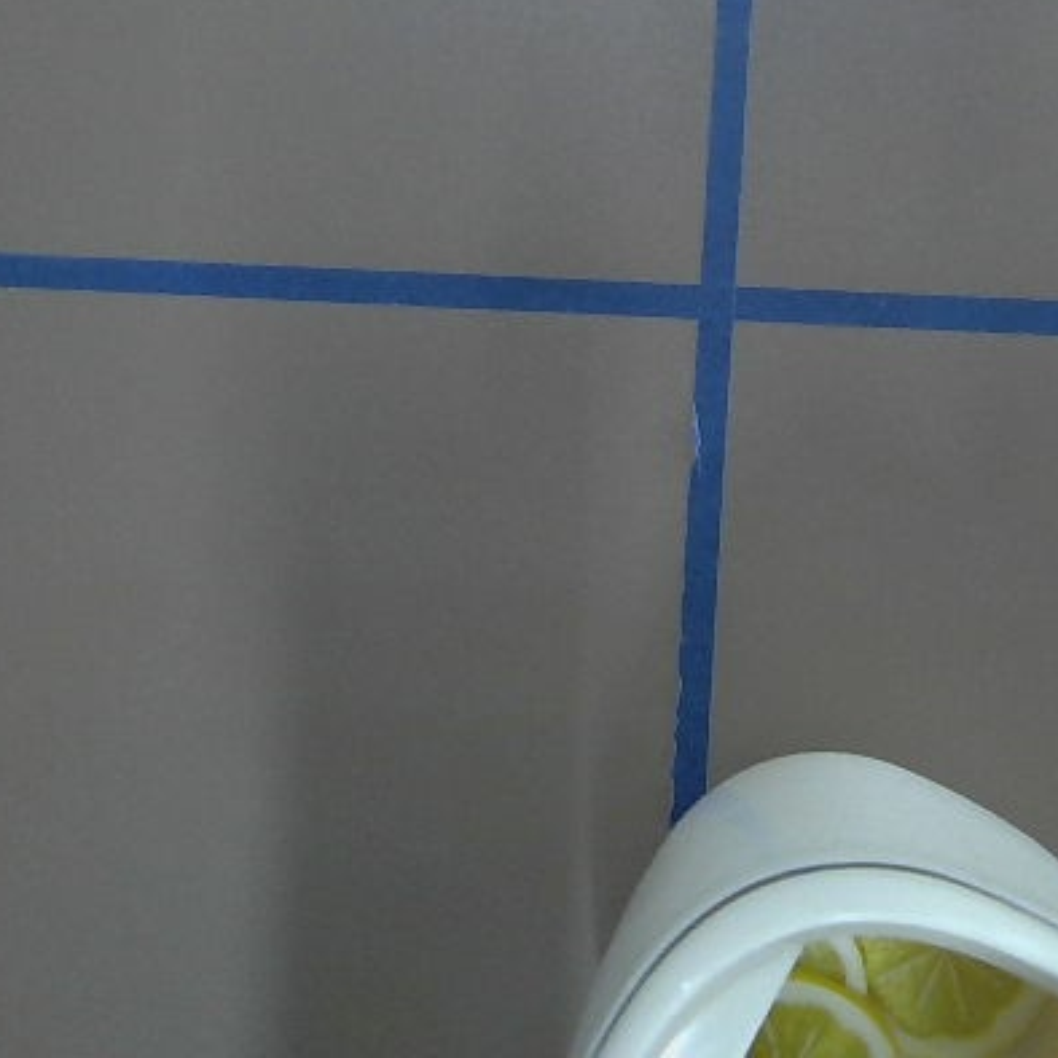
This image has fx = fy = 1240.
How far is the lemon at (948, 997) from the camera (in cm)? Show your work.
Actual size ~ 4.5 cm
Edges: (871, 997), (1040, 997)
Size in pixels = 1040 - 871 = 169 px
Depth = focal length * actual size / size in pixels = 1240 * 4.5 / 169 = 33.0 cm
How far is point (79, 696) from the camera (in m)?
0.36
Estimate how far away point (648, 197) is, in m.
0.36
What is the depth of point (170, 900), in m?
0.36
